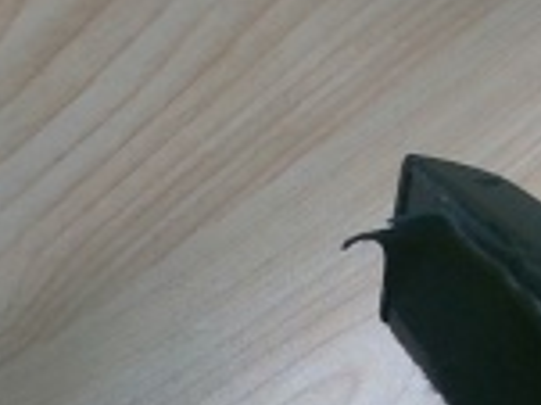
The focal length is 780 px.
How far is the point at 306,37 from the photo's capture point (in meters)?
0.213

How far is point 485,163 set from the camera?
218 mm

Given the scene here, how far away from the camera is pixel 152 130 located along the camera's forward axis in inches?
7.40

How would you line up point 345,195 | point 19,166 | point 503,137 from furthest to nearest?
point 503,137, point 345,195, point 19,166

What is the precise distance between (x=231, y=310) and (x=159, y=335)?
0.059 ft

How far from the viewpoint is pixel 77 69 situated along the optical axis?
18.6cm

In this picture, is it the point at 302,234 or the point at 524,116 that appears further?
the point at 524,116

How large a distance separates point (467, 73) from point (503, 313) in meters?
0.147

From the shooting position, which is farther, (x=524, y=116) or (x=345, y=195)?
(x=524, y=116)

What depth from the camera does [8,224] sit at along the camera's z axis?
168 mm

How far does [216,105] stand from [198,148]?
13 mm

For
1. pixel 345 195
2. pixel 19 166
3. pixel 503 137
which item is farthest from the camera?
pixel 503 137

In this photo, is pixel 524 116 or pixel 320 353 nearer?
pixel 320 353

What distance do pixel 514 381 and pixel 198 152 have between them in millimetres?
115

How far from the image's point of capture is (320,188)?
7.83 inches

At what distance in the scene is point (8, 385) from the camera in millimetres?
157

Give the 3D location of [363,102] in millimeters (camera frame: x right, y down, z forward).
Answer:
(23, -26, 212)

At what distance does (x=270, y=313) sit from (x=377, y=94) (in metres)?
0.067

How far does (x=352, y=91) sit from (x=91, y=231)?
0.080 m

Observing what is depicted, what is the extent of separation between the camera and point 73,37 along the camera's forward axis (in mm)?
189

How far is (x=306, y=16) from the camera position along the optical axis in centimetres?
21.5

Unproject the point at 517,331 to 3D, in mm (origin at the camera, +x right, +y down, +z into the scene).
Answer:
(25, 14, 88)

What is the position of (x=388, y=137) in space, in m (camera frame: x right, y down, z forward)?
(0.029, -0.016, 0.211)
